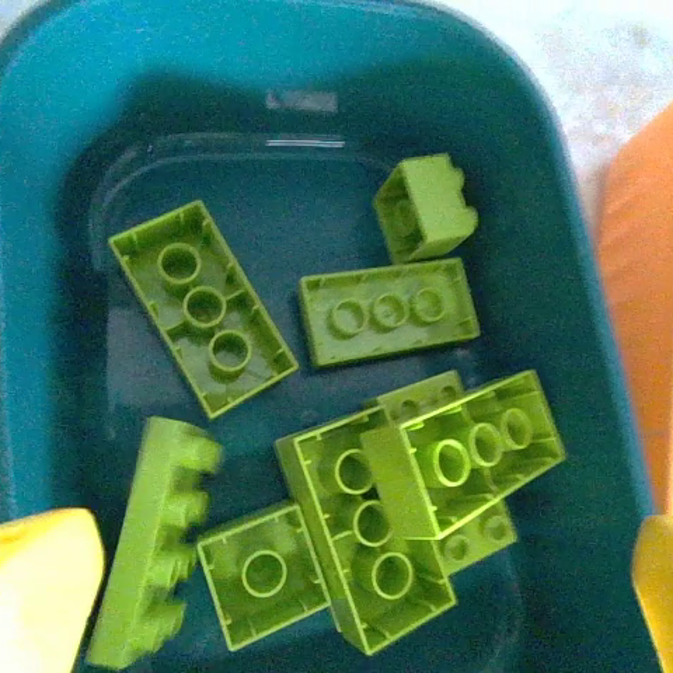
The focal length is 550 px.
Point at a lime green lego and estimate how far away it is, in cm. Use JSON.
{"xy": [223, 340], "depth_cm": 17.5}
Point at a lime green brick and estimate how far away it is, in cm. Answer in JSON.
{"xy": [257, 560], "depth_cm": 16.1}
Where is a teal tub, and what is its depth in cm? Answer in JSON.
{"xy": [121, 111], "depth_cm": 17.4}
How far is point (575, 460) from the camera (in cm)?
17.8
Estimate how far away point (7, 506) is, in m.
0.11
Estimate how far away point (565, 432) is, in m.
0.18
